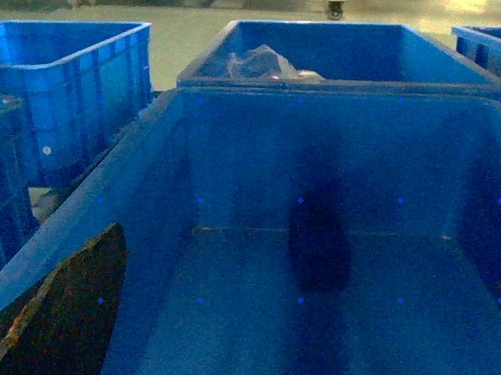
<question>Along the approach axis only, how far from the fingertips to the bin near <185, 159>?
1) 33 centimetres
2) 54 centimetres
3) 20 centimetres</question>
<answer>1</answer>
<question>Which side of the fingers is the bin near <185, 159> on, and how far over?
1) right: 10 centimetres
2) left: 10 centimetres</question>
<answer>2</answer>
